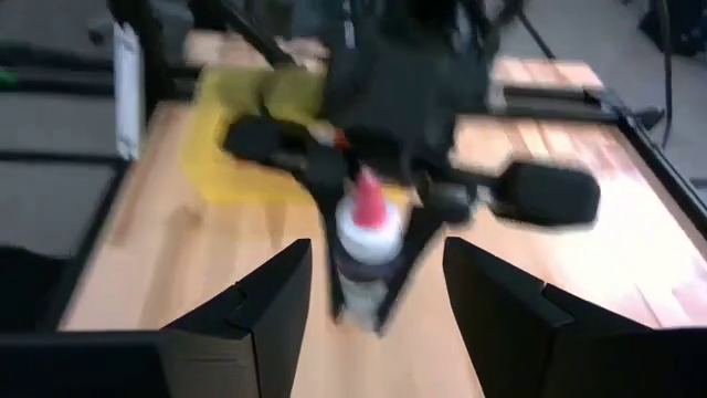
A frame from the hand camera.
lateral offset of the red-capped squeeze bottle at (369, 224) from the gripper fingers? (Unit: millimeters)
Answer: 3 mm left
